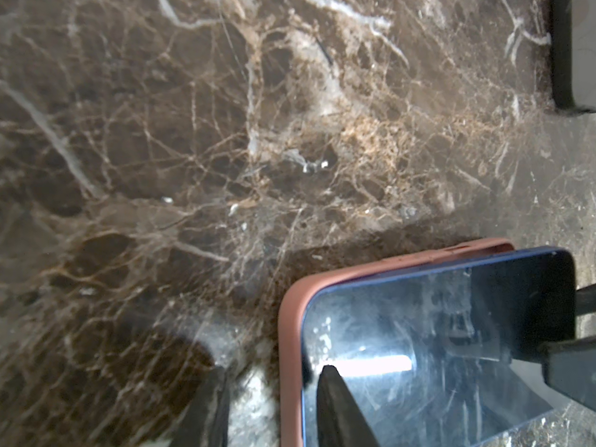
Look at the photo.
1. Could you work out the distance between point (353, 307) and point (542, 437) in cm?
21.7 cm
2. Report the depth value at the phone near (435, 353). In cm, please.
12.8 cm
3. Check the photo: how much farther is point (353, 307) than point (2, 2) in cm?
4.4 cm
4. Depth to point (367, 397), please. In cm, please.
11.5 cm
5. Estimate the distance from the camera to point (126, 201). In cm, please.
8.2 cm
6. Need depth of point (489, 344) from the camera. In cm, please.
14.3 cm
7. Report the depth value at point (542, 437). In cm, please.
23.3 cm
